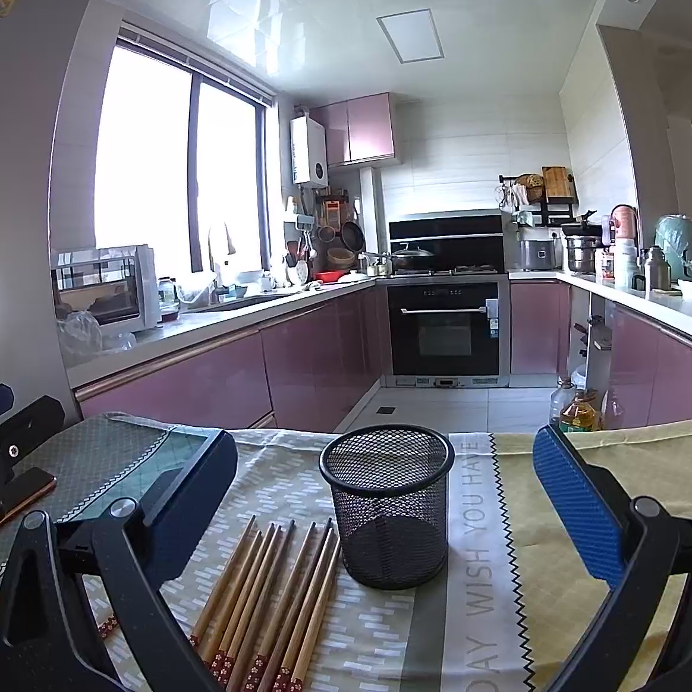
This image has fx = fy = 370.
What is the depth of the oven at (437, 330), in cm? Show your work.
Physical size ≈ 81.0 cm
Endpoints: (389, 330), (508, 330)
Size in the image = 508 − 389 = 119 px
Distance from the camera = focal length × physical size ÷ size in the image = 370 × 81.0 ÷ 119 = 251.8 cm
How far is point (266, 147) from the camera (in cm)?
229.6
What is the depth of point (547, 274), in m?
2.191
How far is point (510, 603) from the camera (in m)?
0.182
